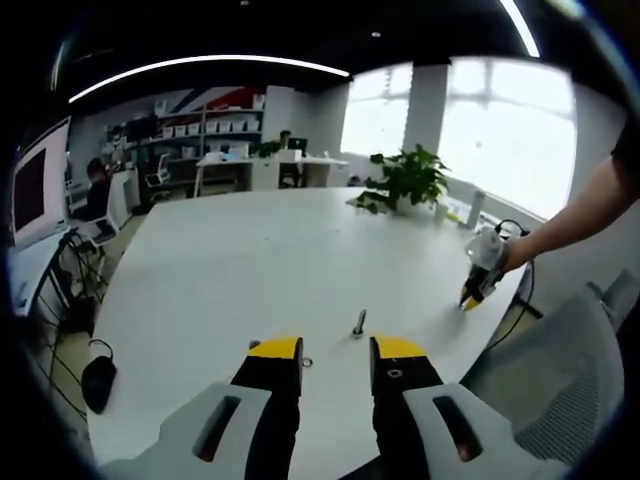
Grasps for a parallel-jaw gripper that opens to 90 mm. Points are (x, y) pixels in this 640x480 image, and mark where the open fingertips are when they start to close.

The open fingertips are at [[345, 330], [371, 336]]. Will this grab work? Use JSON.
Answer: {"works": false, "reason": "slips"}

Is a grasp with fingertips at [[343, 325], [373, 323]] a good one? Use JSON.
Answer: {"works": true}

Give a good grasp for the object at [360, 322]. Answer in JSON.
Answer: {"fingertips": [[348, 323], [368, 325]]}

